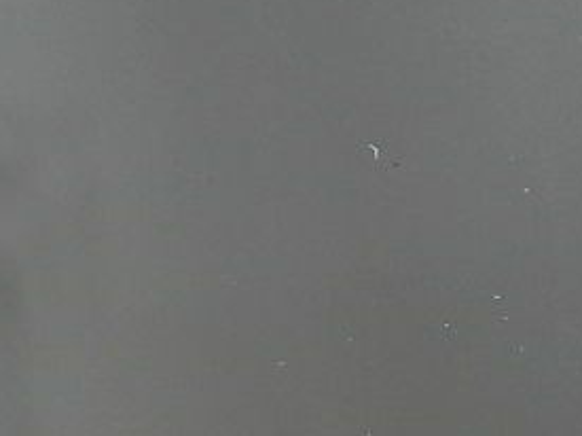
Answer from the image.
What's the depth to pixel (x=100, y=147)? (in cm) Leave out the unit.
45.8
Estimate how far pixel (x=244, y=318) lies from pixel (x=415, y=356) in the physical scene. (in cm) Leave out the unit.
7.7
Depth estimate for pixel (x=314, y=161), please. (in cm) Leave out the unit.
45.0
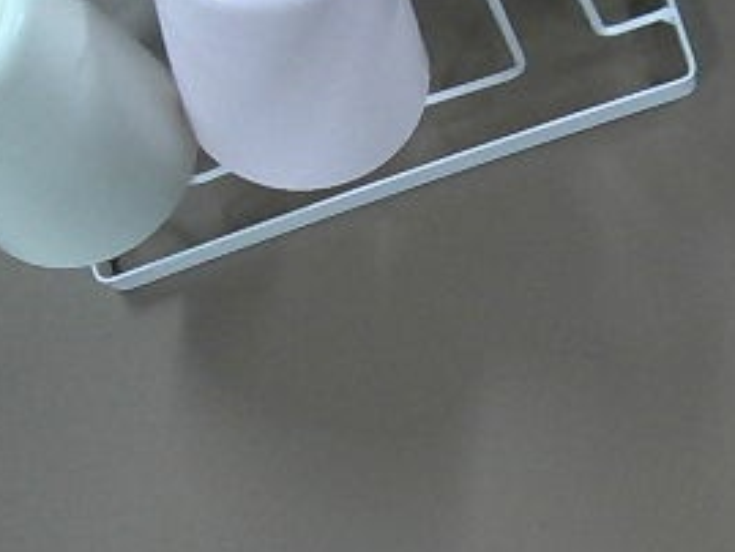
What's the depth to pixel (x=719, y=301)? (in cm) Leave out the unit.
42.6
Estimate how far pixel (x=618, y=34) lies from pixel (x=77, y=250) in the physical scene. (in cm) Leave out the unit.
20.2
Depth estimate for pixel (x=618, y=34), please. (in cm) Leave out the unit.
45.5
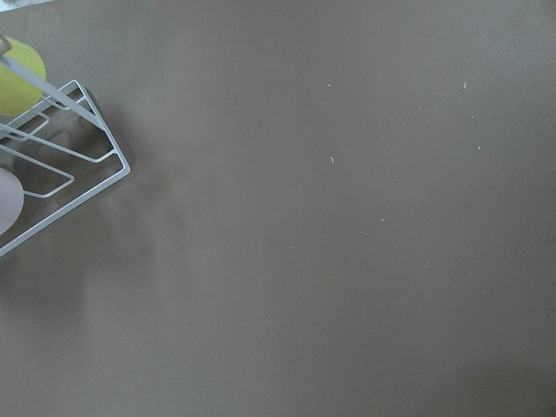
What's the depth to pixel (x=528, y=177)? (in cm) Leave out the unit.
42.0
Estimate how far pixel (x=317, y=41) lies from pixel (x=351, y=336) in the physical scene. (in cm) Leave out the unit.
32.7
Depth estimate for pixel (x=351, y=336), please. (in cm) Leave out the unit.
41.2
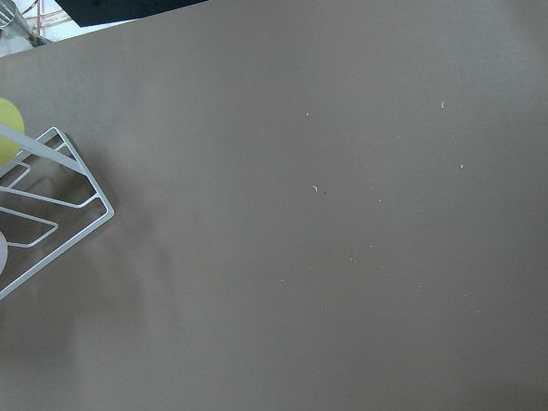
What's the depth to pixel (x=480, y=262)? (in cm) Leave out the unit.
42.8
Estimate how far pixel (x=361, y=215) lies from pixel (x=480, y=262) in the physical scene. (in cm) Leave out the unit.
12.5
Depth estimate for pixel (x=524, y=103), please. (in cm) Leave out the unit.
45.4
